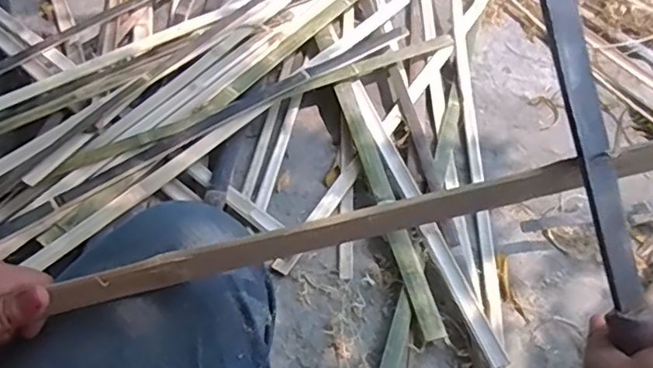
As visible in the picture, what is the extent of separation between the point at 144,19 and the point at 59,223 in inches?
19.66

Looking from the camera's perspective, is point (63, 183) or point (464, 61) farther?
point (464, 61)

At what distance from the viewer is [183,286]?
1.414ft

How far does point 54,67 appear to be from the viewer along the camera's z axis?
1.11m

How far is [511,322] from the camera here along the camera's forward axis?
875 mm

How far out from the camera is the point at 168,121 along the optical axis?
39.52 inches

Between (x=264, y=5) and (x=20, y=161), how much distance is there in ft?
1.71

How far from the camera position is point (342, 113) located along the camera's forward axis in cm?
107.1

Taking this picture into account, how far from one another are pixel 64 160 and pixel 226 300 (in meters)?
0.61

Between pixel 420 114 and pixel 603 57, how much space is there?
434 mm

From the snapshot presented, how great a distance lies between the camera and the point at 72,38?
1.14 meters

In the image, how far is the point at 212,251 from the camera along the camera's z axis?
401mm

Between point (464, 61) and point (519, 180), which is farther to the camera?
point (464, 61)

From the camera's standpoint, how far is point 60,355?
16.37 inches

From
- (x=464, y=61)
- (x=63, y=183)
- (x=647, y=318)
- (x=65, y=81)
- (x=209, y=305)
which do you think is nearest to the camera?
(x=647, y=318)

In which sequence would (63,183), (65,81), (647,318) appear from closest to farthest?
(647,318)
(63,183)
(65,81)

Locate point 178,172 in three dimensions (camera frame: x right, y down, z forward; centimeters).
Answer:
(-24.0, -1.8, 94.6)

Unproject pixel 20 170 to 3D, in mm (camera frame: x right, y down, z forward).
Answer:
(-477, -21, 909)

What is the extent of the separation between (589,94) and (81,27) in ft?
3.33

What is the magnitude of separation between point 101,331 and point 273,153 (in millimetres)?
624

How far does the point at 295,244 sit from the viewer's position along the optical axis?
41.0 cm

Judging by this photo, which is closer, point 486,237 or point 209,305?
point 209,305

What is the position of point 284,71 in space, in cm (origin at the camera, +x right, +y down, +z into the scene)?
(-8.2, -21.9, 113.2)
